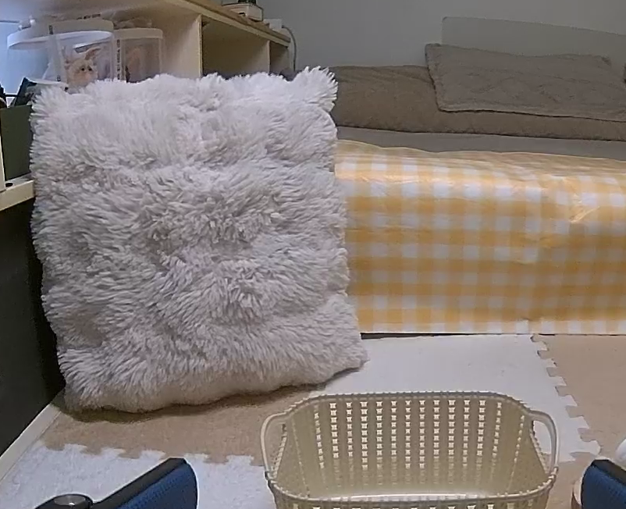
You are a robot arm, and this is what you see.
The distance from the camera to the spot at pixel (462, 242) comes out to 74.2 cm.
The depth of the spot at pixel (606, 76) is 189.7 cm.
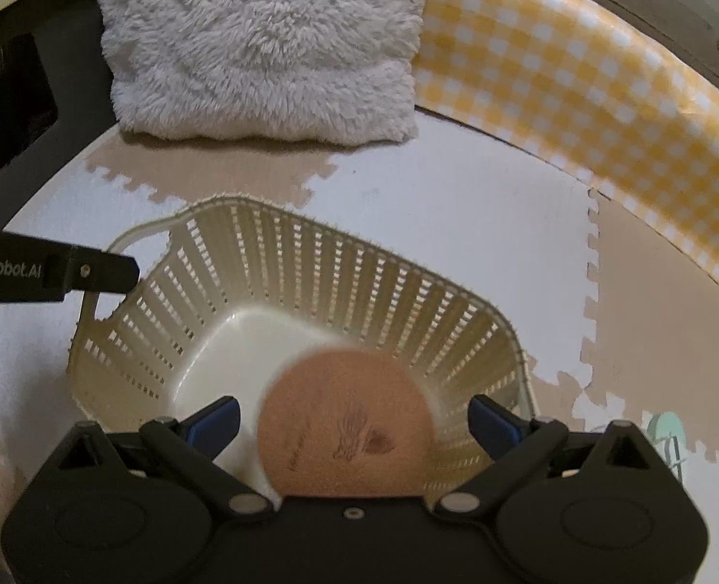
The distance from the camera to the spot at pixel (235, 71) comes out to 28.0 cm.
The depth of the spot at pixel (482, 131) is 42.7 cm.
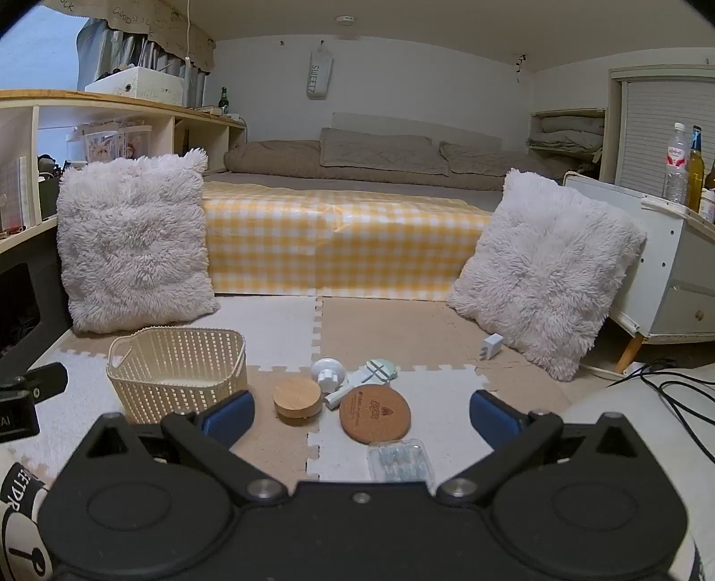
The distance from the camera to the spot at pixel (215, 53) comes out to 158.1 cm.
The depth of the spot at pixel (313, 368) is 49.5 cm.
